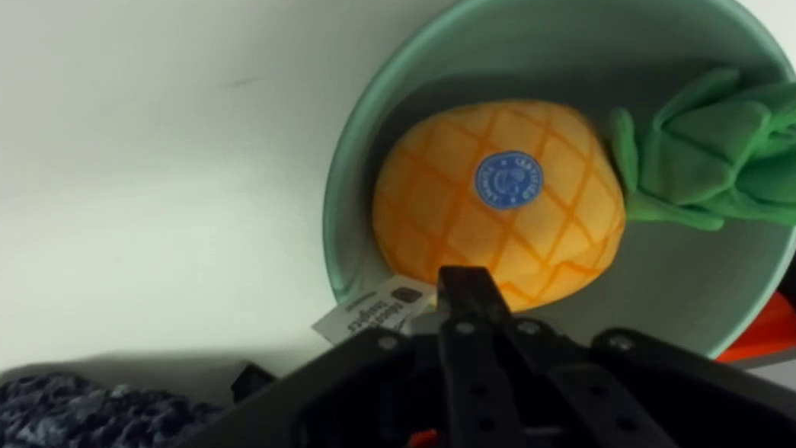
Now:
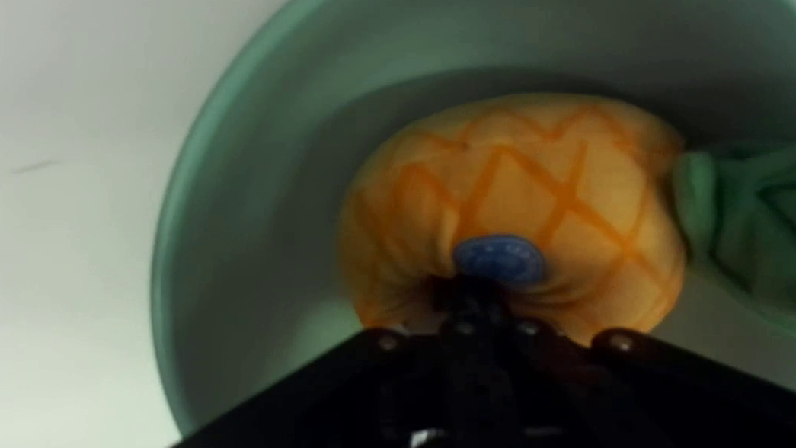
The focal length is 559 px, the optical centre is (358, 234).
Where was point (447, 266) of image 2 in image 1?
moved
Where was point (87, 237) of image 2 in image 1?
[278, 135]
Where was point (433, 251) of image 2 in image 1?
moved
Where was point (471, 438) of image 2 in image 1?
on the gripper
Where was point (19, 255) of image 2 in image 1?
[229, 148]
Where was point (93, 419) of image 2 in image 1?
[272, 276]
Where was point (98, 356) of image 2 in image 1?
[279, 227]
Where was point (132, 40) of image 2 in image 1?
out of view
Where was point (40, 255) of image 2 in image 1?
[244, 149]
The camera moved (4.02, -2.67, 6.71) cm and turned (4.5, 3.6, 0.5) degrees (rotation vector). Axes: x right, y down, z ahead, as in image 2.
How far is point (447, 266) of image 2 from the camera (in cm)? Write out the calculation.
Same point in image 1: it moved, so can't triangulate
Depth by eye ≈ 15.4 cm
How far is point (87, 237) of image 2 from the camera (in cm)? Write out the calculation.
Same point in image 1: (278, 135)
Lens distortion: small
Corrected for the turn = (278, 135) rotated by (-4.5, -3.6, -0.5) degrees = (242, 180)
Parallax in x = 242 − 87 = 155 px
Pixels from centre = 242 − 358 = -116 px
Depth = (focal length × move right − pixels from centre × move ahead) ÷ parallax = (559 × 4.02 − (-116) × 6.71) ÷ 155 = (2247.18 − (-778.36)) ÷ 155 = 3025.54 ÷ 155 = 19.5 cm
